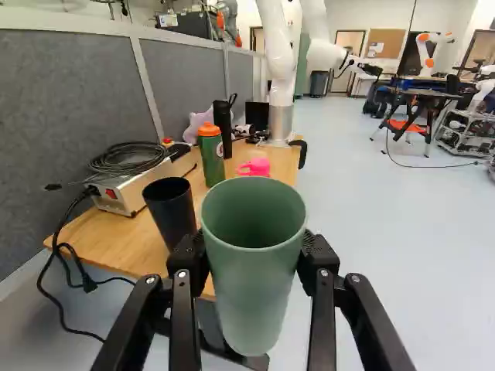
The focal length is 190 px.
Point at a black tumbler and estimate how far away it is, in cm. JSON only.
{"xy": [172, 209], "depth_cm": 33.6}
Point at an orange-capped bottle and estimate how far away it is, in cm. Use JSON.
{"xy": [211, 158], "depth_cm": 59.7}
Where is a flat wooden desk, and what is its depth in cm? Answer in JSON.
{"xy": [116, 239], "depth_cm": 46.4}
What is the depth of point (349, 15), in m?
5.608
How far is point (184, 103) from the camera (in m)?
0.989
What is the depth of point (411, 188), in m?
1.975
